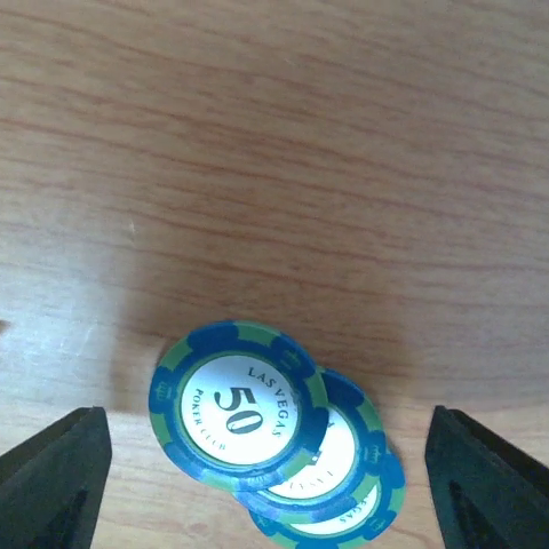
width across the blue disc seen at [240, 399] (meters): 0.039
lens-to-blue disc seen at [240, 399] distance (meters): 0.096
